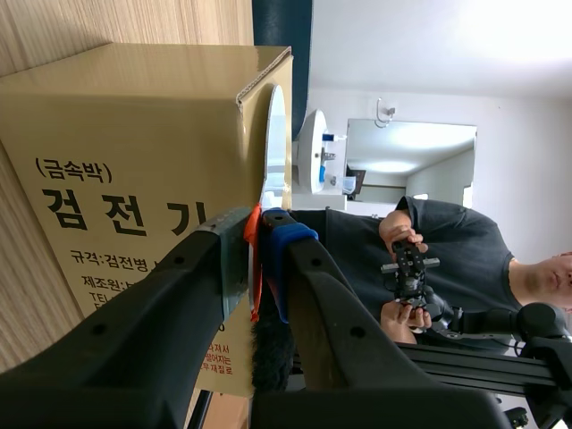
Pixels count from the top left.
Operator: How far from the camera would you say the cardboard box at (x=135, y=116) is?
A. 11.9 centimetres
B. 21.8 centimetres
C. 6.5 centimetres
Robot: A.
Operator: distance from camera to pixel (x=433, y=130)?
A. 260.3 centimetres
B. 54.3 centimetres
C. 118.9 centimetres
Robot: A.
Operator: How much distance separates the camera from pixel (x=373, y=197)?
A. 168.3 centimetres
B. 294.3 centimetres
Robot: B.
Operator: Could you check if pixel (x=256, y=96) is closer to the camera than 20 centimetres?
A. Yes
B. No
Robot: A.
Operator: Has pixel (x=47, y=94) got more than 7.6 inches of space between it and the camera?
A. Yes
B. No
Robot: B.
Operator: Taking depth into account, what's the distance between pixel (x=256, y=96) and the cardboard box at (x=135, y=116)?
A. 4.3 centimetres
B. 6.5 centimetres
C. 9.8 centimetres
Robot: A.
